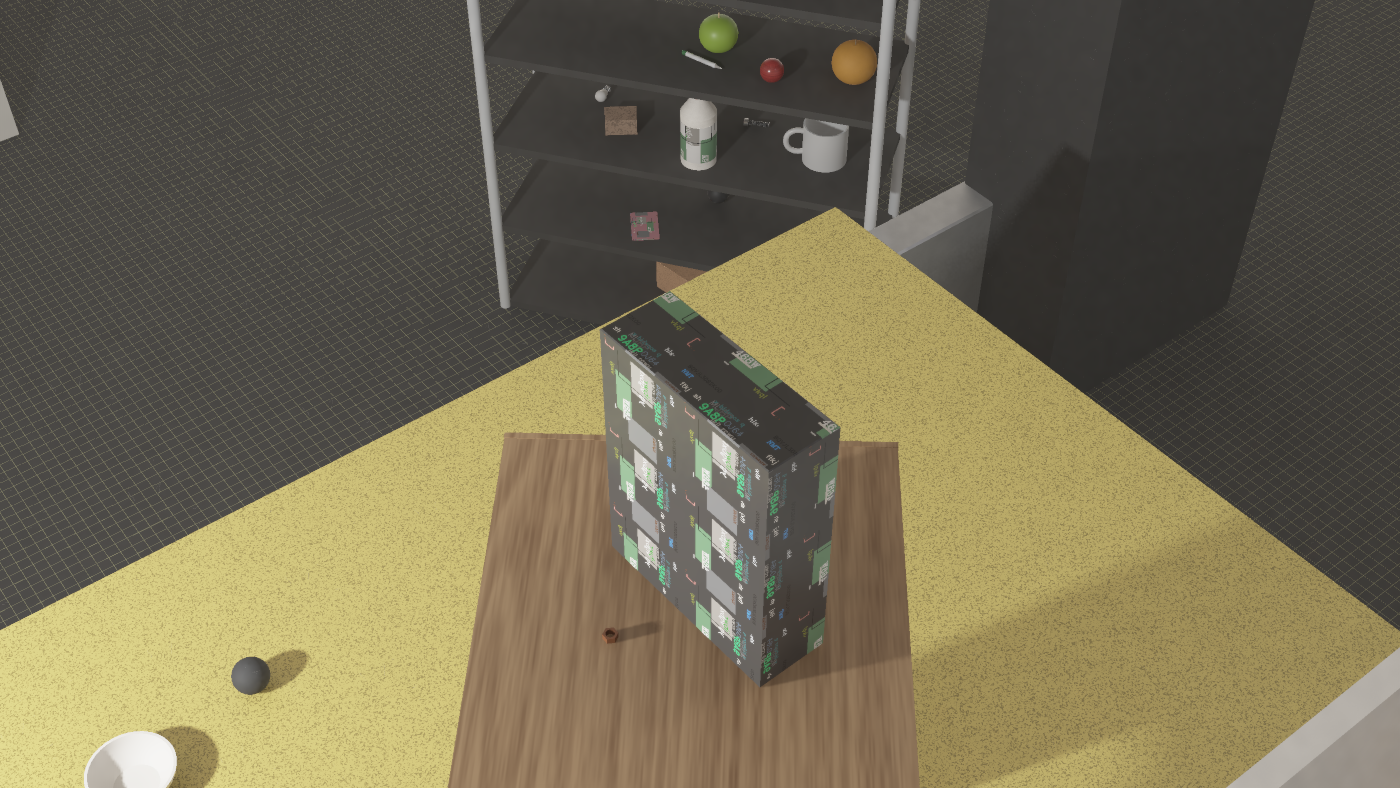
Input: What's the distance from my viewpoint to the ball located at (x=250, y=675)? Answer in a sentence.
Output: Seen from the camera, the ball located at (x=250, y=675) lies at a depth of 177 centimetres.
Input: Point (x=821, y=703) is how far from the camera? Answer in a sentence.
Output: The camera's distance to point (x=821, y=703) comes out to 113 centimetres.
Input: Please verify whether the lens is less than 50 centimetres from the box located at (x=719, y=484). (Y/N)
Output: N
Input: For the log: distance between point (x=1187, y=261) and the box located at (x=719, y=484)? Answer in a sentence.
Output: The direct distance between point (x=1187, y=261) and the box located at (x=719, y=484) works out to 243 centimetres.
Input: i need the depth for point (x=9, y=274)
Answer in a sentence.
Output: From the lens, point (x=9, y=274) is about 358 centimetres away.
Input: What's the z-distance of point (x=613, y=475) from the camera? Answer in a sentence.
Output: The z-distance from the camera to point (x=613, y=475) is 117 centimetres.
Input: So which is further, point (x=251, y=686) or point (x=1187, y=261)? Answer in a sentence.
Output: Of point (x=251, y=686) and point (x=1187, y=261), the more distant from the viewpoint is point (x=1187, y=261).
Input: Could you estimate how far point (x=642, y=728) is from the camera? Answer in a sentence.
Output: Relative to the camera, point (x=642, y=728) sits at a depth of 112 centimetres.
